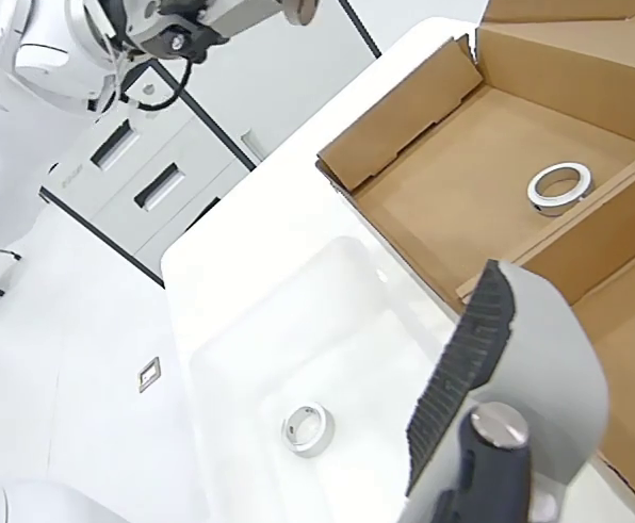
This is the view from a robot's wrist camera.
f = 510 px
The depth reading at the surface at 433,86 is 635 mm.
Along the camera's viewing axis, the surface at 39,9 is 386 mm out.
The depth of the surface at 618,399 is 353 mm.
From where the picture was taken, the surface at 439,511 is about 75 mm away.
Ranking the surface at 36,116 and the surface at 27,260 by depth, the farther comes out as the surface at 27,260.
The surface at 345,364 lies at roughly 498 mm from the camera.
